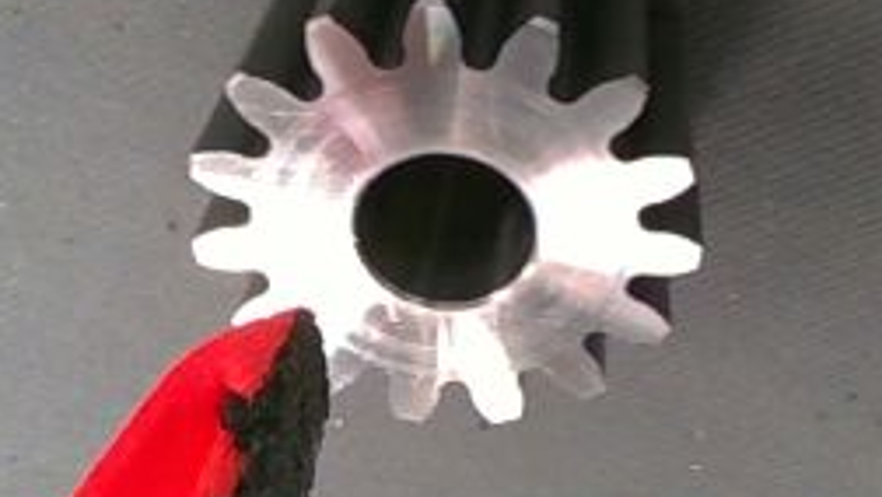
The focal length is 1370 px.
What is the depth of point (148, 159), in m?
0.134
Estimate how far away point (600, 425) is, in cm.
15.1
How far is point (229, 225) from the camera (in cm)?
11.0
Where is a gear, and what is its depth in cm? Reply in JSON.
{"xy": [449, 264], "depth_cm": 11.4}
